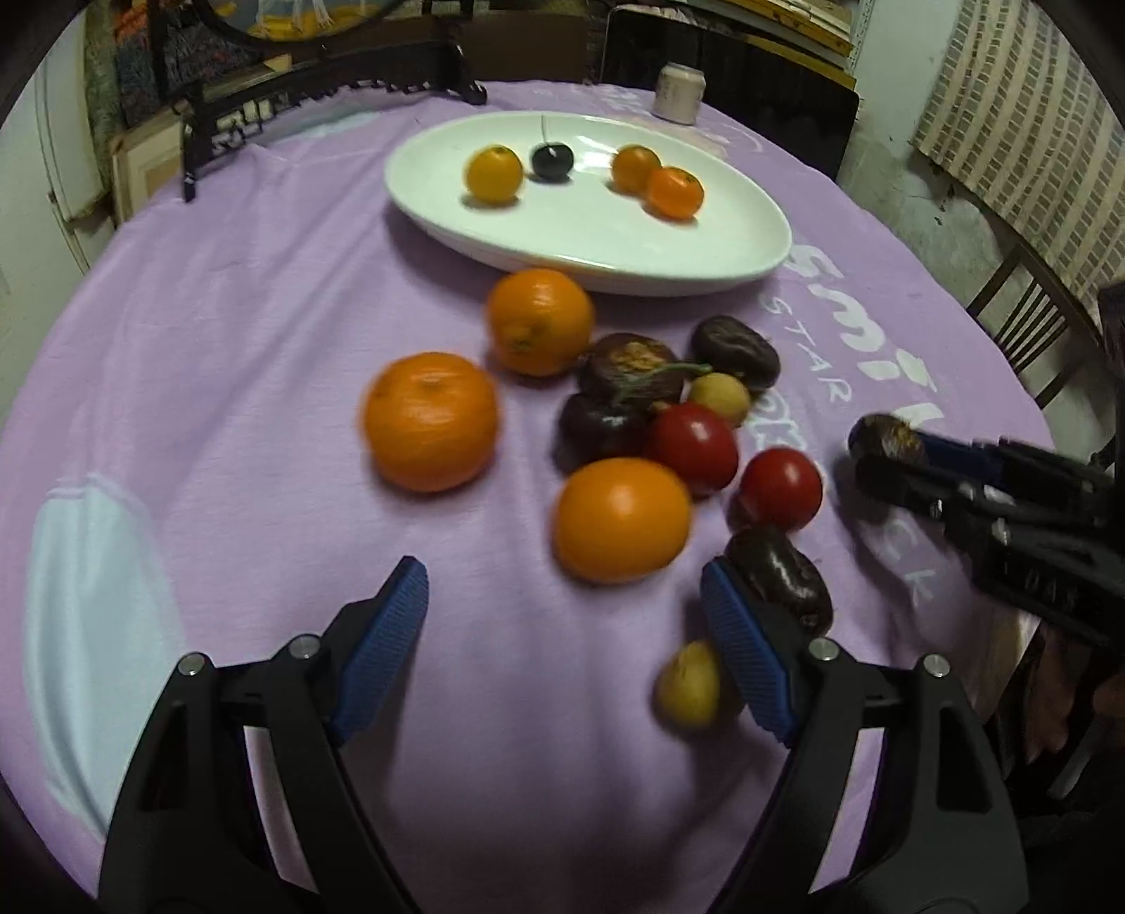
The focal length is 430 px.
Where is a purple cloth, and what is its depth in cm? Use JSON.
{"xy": [197, 385], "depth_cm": 14.0}
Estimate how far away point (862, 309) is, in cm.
24.3
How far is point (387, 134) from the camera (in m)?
0.332
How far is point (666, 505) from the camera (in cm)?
11.1
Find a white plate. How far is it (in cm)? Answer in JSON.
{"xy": [576, 226], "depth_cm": 22.9}
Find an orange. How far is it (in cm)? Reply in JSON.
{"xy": [431, 417], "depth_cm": 11.7}
